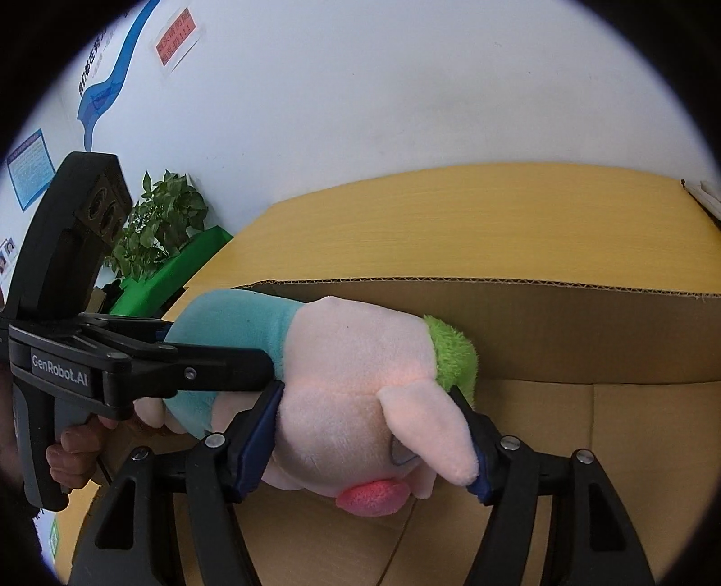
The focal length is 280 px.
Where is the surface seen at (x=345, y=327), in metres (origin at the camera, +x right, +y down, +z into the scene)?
(-0.007, 0.006, 0.106)

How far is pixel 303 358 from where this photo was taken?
0.102 metres

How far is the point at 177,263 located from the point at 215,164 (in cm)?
37.7

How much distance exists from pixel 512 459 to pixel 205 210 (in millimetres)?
1057

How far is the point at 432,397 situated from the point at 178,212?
1.019 metres

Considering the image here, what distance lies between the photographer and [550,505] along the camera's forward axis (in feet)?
0.281

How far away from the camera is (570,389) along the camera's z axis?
12.3cm

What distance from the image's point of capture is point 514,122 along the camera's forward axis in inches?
14.78

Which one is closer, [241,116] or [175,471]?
[175,471]

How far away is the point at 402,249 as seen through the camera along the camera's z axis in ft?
0.986

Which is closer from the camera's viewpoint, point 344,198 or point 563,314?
point 563,314

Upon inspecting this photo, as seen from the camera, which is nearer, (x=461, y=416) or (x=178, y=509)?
(x=461, y=416)

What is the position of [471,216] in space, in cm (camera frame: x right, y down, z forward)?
(13.3, -11.7, 30.8)

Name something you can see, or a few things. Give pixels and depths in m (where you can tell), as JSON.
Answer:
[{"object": "green box", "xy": [180, 266], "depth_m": 0.792}, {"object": "potted plant", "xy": [158, 221]}]

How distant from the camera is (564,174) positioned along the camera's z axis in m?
0.323

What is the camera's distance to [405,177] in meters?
0.497

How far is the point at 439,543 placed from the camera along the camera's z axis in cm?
9.5

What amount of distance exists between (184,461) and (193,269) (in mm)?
972
